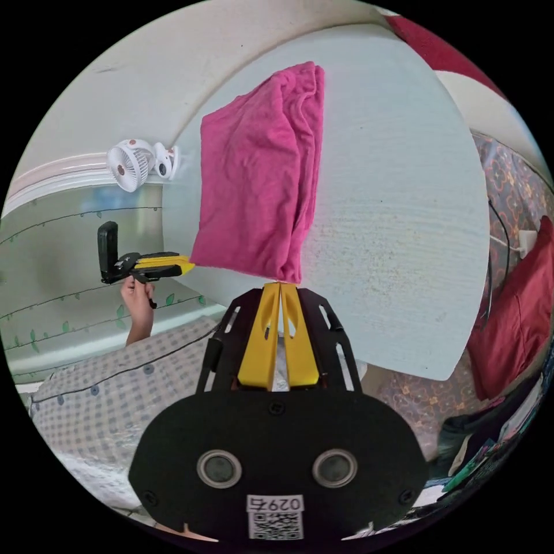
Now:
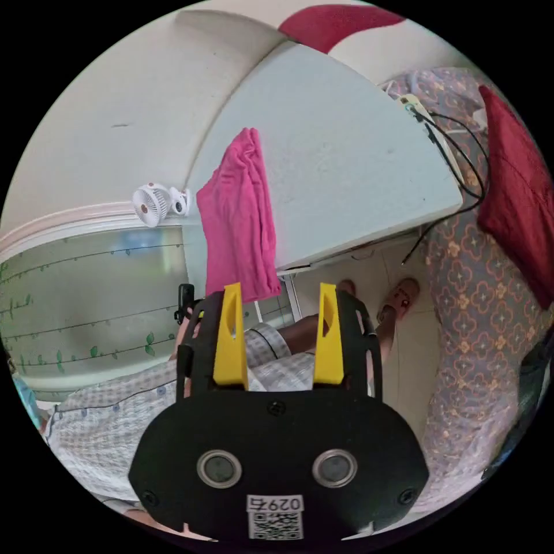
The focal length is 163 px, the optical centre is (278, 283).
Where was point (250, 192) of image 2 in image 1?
moved
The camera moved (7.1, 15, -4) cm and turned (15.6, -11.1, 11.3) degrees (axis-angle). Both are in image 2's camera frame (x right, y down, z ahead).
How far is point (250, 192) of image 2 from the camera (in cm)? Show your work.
In image 1: it moved, so can't triangulate
Depth ≈ 24.7 cm
